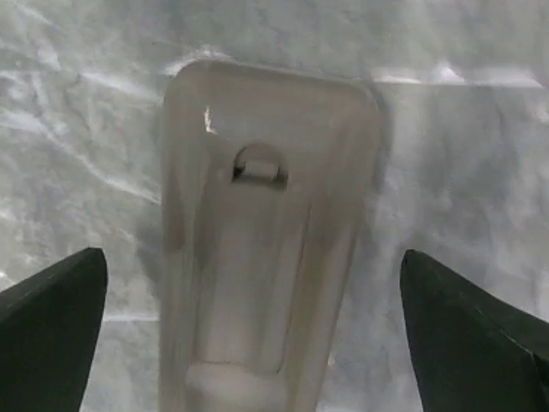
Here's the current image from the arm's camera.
What's the distance from my viewpoint to the spot at column 401, row 276, in inches? Number only. Answer: 6.0
Quick one: depth of the spot at column 50, row 192, in inches? Number only. Answer: 6.5
How far would I have to move to get from the spot at column 51, row 93 to the spot at column 50, row 192 in a straight line, in inches? Number only. Answer: 1.2
Depth of the spot at column 51, row 93 from the viewer, in inches? Number only. Answer: 5.9
Need depth of the spot at column 387, row 84 from the camera. (in inches) Number only. Answer: 5.3
farther from camera: the spot at column 256, row 401 or the spot at column 428, row 131? Answer: spot at column 256, row 401
If I drew a straight line from the spot at column 401, row 276 to the spot at column 428, row 131, how long would it be, in inches? Number only. Answer: 1.5
Distance between the spot at column 256, row 401 and the spot at column 362, row 30 please
(in inches) Number only. Answer: 4.0
